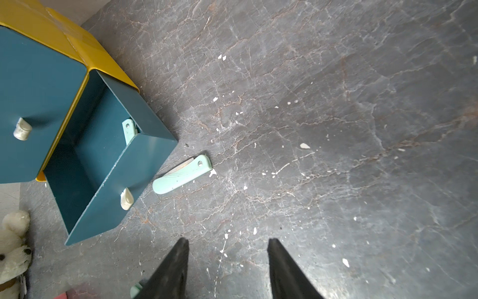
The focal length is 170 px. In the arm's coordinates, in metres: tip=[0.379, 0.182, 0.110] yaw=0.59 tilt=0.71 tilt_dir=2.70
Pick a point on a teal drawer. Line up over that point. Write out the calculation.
Teal drawer: at (42, 77)
Going straight down, the gripper lands at: (267, 211)
Gap right in the image ≈ -0.217 m
Gap up in the image ≈ 0.133 m
Image right, in the arm's axes = (cos(yaw), sin(yaw)) = (cos(0.59), sin(0.59)) = (0.831, 0.556)
Image up, in the arm's axes = (-sin(yaw), cos(yaw)) = (-0.556, 0.831)
Move = gap right × image right + gap up × image up = -0.217 × (0.831, 0.556) + 0.133 × (-0.556, 0.831) = (-0.254, -0.010) m
Goal = tip + move = (0.379, 0.182) + (-0.254, -0.010) = (0.125, 0.172) m
Length of the move = √((-0.254)² + (-0.010)²) = 0.254 m
Already lined up (within 0.02 m)? 0.254 ≥ 0.02, so no
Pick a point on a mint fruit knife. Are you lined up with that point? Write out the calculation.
Mint fruit knife: at (196, 166)
Going straight down, the gripper lands at: (267, 211)
Gap right in the image ≈ -0.087 m
Gap up in the image ≈ 0.046 m
Image right, in the arm's axes = (cos(yaw), sin(yaw)) = (cos(0.59), sin(0.59)) = (0.831, 0.556)
Image up, in the arm's axes = (-sin(yaw), cos(yaw)) = (-0.556, 0.831)
Move = gap right × image right + gap up × image up = -0.087 × (0.831, 0.556) + 0.046 × (-0.556, 0.831) = (-0.098, -0.010) m
Goal = tip + move = (0.379, 0.182) + (-0.098, -0.010) = (0.281, 0.172) m
Length of the move = √((-0.098)² + (-0.010)²) = 0.099 m
Lined up (within 0.02 m)? 0.099 ≥ 0.02, so no
